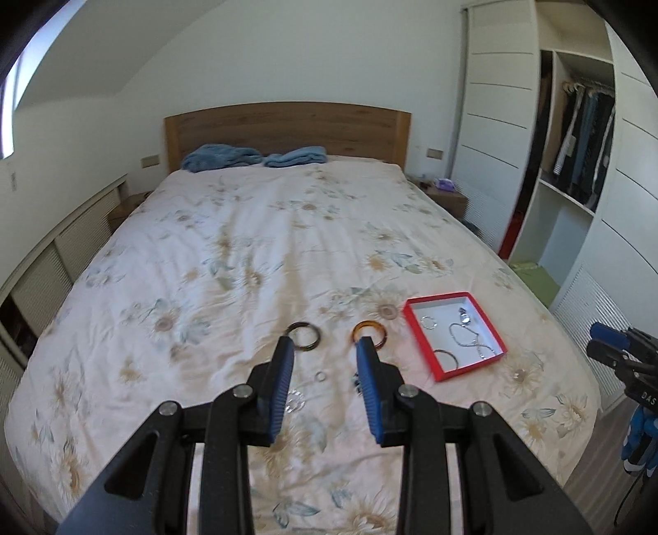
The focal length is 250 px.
Guess how far the nightstand near (446, 198) is from the lens.
(A) 5.8 feet (B) 10.4 feet (C) 1.8 feet (D) 3.2 feet
Answer: A
How distant is the wooden headboard near (288, 128) from the nightstand near (446, 198)?
(A) 4.3 feet (B) 2.9 feet (C) 6.4 feet (D) 1.9 feet
Answer: A
Depth of the wooden headboard near (288, 128) minus depth of the red box near (420, 342)?
(A) 1.1 feet (B) 1.9 feet (C) 0.6 feet (D) 3.5 feet
Answer: D
what's the real distance the red box near (420, 342) to pixel (126, 242)
(A) 2.5 feet (B) 3.7 feet (C) 5.5 feet
Answer: B
How far from the camera would you say pixel (531, 190) is?
(A) 2.4 feet (B) 1.4 feet (C) 0.8 feet (D) 4.0 feet
Answer: D
